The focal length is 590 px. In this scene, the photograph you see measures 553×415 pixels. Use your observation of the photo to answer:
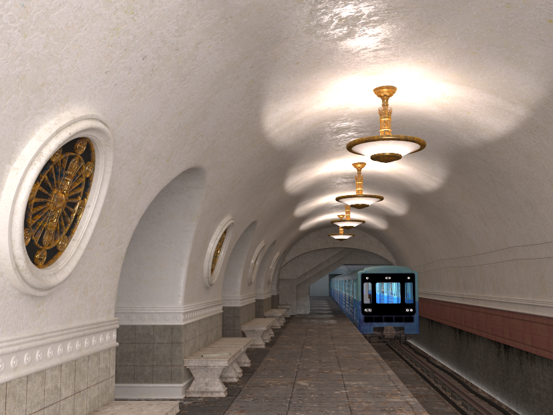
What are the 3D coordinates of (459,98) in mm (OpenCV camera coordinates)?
(2338, -1387, 7541)

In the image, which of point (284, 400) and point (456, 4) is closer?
point (456, 4)

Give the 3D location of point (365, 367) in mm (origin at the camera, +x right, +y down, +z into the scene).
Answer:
(1623, 2906, 10689)

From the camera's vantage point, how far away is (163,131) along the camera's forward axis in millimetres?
5179

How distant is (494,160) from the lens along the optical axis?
353 inches

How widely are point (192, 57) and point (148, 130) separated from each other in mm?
710

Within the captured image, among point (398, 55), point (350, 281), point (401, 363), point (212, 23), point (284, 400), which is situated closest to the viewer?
point (212, 23)

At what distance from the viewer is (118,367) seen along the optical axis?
807 centimetres

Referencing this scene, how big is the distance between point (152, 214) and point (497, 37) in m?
4.70

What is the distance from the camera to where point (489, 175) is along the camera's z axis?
9621 mm

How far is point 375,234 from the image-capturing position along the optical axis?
2535 cm

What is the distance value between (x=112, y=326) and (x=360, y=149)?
3751 millimetres

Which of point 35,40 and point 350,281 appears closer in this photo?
point 35,40

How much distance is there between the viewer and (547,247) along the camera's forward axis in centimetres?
910

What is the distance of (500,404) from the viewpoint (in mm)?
12055

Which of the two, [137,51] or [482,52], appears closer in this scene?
[137,51]

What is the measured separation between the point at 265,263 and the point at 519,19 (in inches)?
603

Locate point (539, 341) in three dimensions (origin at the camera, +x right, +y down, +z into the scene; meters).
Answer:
(4.45, 2.26, 9.80)

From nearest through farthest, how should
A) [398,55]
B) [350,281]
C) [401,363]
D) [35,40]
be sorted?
[35,40] → [398,55] → [401,363] → [350,281]

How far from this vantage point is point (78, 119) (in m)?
3.65

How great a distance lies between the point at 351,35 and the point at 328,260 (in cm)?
2272

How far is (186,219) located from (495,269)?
7.13 metres

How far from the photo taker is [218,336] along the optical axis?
10.9 metres
